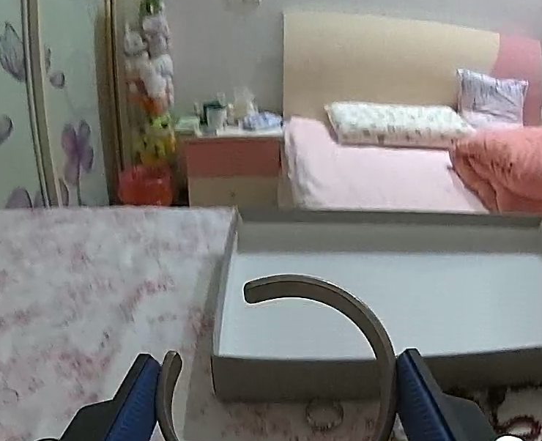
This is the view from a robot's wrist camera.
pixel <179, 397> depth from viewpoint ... 0.24 m.
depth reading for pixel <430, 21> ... 2.07 m.
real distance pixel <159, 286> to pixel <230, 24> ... 2.04 m.
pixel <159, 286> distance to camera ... 0.35 m.
